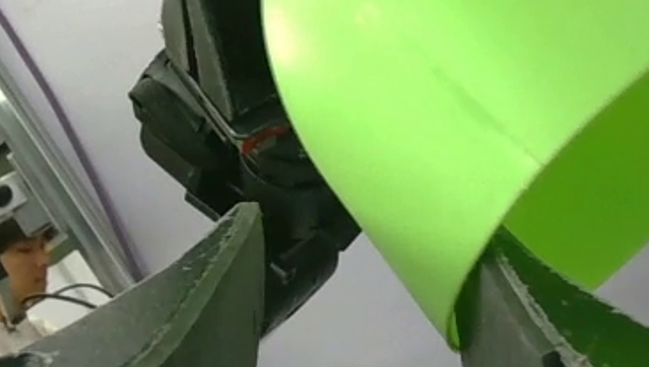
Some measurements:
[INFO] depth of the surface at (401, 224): 12 cm
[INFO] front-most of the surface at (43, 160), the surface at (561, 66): the surface at (561, 66)
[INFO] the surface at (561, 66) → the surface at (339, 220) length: 30 cm
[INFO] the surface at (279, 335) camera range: 82 cm
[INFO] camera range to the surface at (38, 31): 82 cm
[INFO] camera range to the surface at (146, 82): 40 cm
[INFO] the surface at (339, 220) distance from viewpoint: 40 cm
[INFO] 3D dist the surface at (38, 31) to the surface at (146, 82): 48 cm
